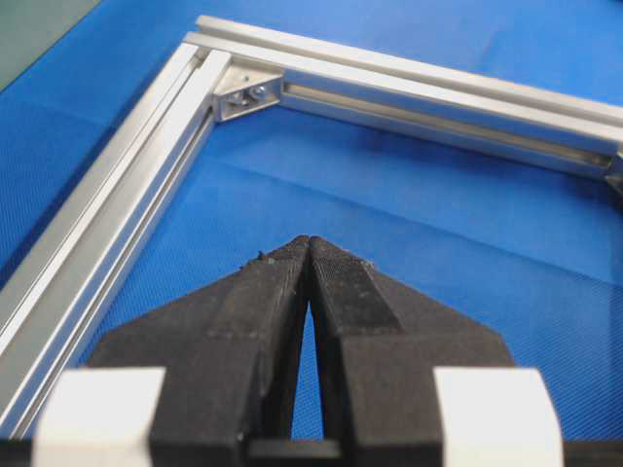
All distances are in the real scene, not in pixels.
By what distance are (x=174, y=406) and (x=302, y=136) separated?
0.279m

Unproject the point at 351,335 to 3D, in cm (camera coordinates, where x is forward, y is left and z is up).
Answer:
(7.7, -0.6, -1.3)

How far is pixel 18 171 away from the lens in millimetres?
304

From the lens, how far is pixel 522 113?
31.7 centimetres

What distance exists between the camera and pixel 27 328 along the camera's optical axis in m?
0.224

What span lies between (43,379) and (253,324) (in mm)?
165

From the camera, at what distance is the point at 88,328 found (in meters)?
0.242

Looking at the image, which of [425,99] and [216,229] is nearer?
[216,229]

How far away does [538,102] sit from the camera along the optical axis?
0.324 meters

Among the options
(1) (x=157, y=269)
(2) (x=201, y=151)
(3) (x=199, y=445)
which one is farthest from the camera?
(2) (x=201, y=151)

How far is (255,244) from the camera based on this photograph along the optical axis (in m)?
0.285

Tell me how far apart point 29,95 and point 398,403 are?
331 mm

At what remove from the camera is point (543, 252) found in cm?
29.5

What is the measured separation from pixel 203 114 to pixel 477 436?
0.278m

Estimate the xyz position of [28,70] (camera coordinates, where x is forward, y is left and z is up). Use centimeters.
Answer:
(35.4, 15.6, 9.1)

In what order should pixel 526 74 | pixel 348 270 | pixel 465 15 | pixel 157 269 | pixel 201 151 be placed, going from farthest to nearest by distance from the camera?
1. pixel 465 15
2. pixel 526 74
3. pixel 201 151
4. pixel 157 269
5. pixel 348 270

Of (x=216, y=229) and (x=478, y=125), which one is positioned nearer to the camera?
(x=216, y=229)

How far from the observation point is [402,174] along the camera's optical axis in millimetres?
321

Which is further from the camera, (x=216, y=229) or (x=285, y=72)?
(x=285, y=72)

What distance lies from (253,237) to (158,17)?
0.628 feet

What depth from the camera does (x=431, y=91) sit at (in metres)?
0.323

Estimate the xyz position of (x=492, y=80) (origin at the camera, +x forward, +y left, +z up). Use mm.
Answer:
(333, -103, 80)

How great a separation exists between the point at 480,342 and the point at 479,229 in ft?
0.778
